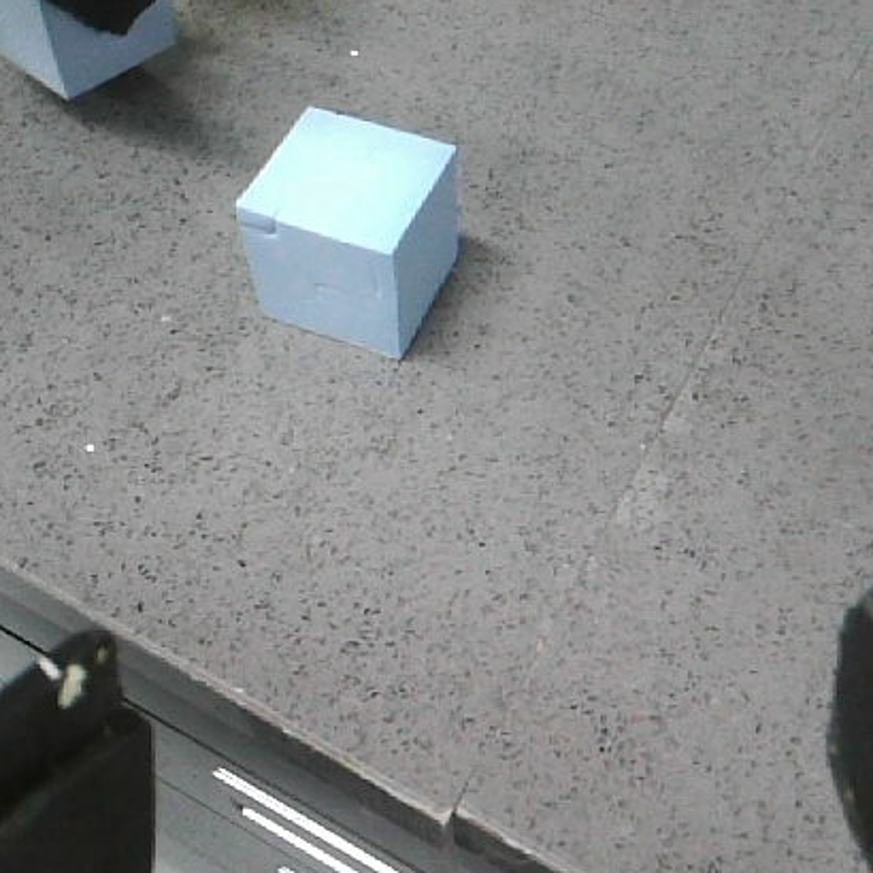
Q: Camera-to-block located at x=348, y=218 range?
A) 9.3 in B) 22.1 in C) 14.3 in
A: C
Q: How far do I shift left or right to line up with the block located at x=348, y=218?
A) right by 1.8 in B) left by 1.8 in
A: B
